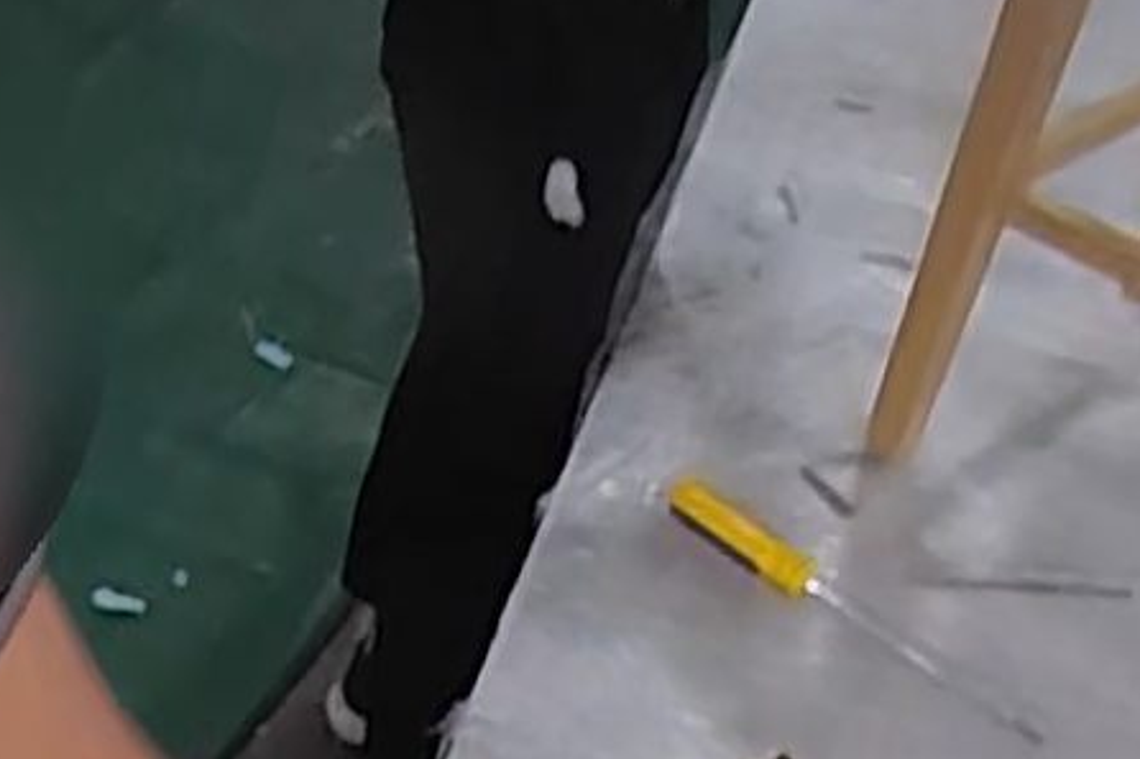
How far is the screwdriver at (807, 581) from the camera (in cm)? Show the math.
Edge pixels: (668, 485), (1039, 744)
Physical size across the line of sight ≈ 29.8 cm
Apparent size = √((1039 - 668)² + (744 - 485)²) = 452 px
Focal length ≈ 1800 px
Distance from the camera = focal length × physical size / apparent size = 1800 × 29.8 / 452 = 118.7 cm
